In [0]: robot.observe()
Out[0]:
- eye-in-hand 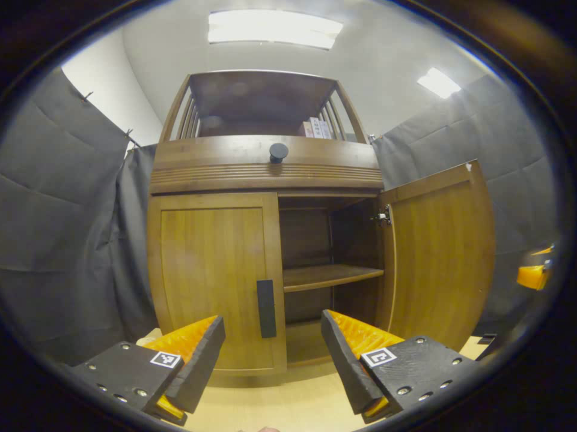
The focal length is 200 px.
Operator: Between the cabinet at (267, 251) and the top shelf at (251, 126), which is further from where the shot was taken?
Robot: the top shelf
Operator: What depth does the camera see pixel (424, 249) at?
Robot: 13.5 inches
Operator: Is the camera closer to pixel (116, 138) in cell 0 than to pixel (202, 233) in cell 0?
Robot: nope
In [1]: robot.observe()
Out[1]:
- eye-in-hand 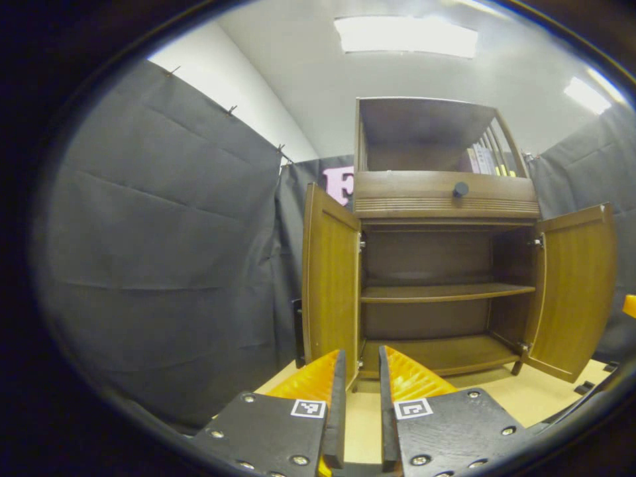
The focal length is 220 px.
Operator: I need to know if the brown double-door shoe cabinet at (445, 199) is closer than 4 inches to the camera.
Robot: nope
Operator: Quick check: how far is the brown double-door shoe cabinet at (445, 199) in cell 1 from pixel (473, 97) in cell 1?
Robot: 25.8 inches
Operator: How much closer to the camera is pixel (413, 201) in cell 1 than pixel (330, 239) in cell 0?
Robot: 21.3 inches
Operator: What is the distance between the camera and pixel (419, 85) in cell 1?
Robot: 20.1 inches
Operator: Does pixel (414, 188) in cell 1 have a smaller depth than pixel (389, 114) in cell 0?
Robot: yep
